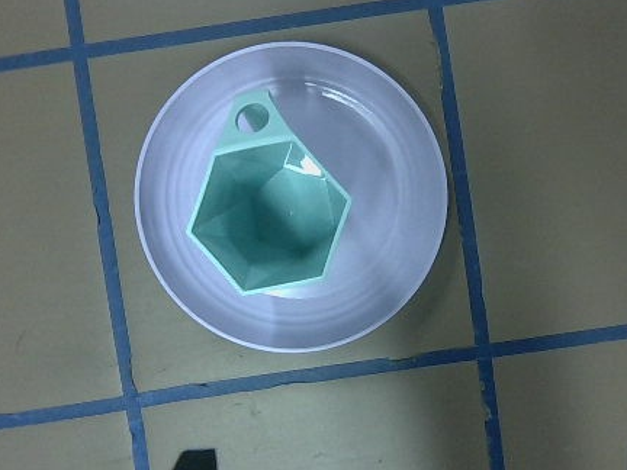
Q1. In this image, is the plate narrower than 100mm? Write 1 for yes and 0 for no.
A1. 0

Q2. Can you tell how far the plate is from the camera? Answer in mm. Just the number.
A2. 447

